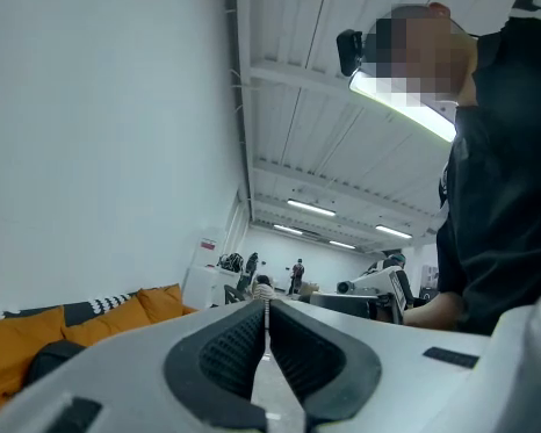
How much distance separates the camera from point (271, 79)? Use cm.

It's 141.4 centimetres away.

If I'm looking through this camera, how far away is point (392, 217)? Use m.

I'd say 3.861 metres.

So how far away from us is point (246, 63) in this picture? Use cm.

It's 127.6 centimetres away.

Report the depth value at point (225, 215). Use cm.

Depth: 292.8 centimetres.

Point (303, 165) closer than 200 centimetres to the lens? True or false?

False

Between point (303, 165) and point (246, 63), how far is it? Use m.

The distance is about 1.974 metres.

